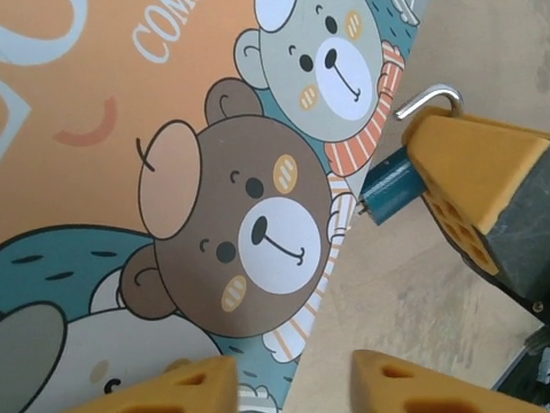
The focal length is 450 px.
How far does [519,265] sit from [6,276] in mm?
152

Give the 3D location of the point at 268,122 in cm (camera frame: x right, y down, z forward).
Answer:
(-0.1, -1.9, 10.1)

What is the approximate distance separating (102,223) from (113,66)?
0.090 feet

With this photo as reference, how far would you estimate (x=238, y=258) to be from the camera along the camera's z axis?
0.098 meters

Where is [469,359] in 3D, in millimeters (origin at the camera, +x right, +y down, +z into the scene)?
(150, 118, 341)

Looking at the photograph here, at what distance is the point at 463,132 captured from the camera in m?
0.147

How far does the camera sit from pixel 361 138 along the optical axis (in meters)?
0.123

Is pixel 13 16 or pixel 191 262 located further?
pixel 191 262

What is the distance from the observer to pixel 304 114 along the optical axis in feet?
0.357

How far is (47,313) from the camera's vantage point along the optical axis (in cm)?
7.3

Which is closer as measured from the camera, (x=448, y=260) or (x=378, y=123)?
(x=378, y=123)

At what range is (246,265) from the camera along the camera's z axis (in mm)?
100

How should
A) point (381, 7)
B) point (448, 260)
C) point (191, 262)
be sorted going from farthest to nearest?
point (448, 260)
point (381, 7)
point (191, 262)

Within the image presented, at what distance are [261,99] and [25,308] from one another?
61mm

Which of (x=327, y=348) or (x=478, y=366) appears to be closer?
(x=327, y=348)

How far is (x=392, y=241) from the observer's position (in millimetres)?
263

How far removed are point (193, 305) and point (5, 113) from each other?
0.157ft

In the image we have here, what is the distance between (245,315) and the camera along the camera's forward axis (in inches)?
3.94

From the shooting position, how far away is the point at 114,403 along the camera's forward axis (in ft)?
0.235

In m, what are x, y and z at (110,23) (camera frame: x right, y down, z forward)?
(-0.028, -0.031, 0.077)

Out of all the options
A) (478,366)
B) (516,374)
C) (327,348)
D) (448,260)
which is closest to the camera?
(327,348)
